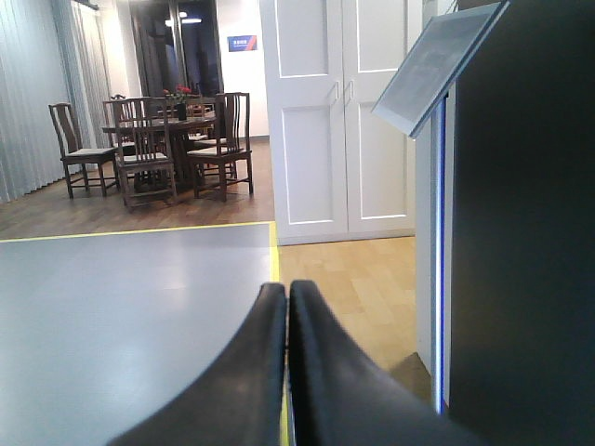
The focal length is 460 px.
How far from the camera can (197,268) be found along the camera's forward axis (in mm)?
2698

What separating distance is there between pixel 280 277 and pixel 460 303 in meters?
1.307

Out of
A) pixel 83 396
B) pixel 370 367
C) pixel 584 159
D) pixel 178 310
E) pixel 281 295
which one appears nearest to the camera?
pixel 370 367

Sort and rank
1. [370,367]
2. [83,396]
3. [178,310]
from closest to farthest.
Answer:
[370,367]
[83,396]
[178,310]

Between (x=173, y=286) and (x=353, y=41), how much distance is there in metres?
1.627

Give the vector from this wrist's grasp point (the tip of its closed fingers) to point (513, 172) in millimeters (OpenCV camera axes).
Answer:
(416, -94, 712)

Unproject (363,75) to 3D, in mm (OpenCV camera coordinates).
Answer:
(422, -717, 2473)

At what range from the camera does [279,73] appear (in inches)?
97.62

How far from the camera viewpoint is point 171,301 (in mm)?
2263

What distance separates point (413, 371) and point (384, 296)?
21.53 inches

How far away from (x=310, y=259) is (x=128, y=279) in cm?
103.3

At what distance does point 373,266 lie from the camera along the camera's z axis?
2.393m

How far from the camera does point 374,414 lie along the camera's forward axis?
6.3 cm

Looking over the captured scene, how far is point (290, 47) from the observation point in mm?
2445

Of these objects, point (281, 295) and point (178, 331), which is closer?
point (281, 295)

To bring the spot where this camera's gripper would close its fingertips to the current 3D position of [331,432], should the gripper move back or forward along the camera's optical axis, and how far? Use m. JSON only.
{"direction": "back", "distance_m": 0.062}

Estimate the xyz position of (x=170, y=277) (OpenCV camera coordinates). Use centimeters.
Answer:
(-65.0, 39.7, 258.1)

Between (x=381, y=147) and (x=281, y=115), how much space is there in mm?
608

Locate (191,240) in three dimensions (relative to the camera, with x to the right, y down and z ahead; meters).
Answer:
(-0.656, 0.232, 3.197)

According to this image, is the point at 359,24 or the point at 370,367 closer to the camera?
the point at 370,367

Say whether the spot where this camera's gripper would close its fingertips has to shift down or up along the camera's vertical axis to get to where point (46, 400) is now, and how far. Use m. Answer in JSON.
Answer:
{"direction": "down", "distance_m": 0.637}

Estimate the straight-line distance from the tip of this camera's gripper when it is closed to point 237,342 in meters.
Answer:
0.038

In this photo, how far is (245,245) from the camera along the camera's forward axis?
117.94 inches

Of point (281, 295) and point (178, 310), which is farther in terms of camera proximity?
point (178, 310)

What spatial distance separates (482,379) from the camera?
1.046 m

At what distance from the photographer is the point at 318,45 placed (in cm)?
244.4

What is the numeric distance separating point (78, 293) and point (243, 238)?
3.583ft
